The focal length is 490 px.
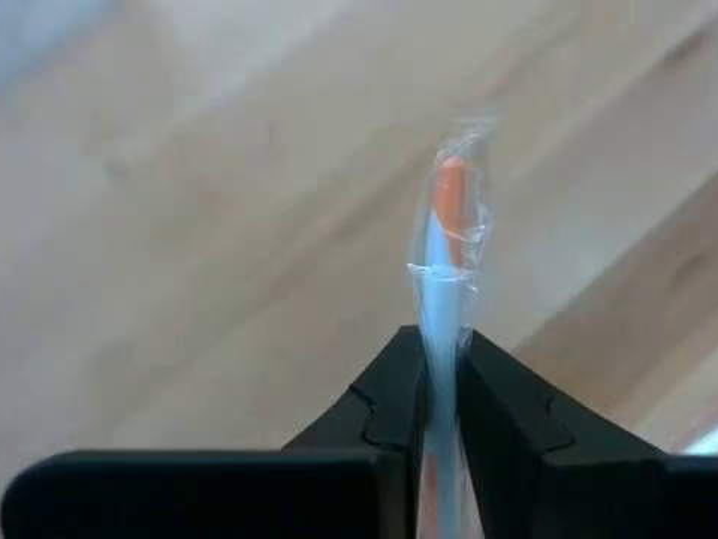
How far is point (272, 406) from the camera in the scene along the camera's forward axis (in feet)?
0.53

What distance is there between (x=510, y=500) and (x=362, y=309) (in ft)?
0.34

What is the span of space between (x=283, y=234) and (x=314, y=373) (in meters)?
0.05

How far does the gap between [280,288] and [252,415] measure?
43 millimetres

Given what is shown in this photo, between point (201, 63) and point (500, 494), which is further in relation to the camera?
point (201, 63)

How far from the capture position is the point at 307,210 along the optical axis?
0.560 feet

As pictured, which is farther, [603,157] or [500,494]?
[603,157]

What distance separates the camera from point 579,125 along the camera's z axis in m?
0.17

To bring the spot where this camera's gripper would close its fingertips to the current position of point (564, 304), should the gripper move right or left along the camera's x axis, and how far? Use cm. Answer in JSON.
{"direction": "right", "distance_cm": 5.2}

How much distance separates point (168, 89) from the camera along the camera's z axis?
181mm

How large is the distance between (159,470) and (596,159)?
17.2 cm

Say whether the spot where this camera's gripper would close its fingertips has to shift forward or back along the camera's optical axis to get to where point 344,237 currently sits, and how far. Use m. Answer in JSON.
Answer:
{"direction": "forward", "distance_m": 0.060}

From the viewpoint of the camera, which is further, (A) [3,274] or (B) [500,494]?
(A) [3,274]

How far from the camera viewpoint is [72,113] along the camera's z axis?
0.18 meters

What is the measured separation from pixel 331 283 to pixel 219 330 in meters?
0.04

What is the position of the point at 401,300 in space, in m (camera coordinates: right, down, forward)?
(0.015, 0.010, 0.164)

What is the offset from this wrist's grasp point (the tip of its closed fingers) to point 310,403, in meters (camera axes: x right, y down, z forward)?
(-0.033, 0.024, 0.052)

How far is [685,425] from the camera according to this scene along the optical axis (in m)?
0.15

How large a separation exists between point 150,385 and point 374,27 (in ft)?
0.49

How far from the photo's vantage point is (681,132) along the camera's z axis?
165mm

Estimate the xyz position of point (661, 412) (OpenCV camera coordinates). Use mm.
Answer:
(100, 47, 151)

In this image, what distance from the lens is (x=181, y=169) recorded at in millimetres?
176

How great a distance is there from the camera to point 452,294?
93 mm

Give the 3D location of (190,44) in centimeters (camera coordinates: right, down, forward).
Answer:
(-6.2, -8.3, 18.3)

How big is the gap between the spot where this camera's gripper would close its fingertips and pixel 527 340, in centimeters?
6.3
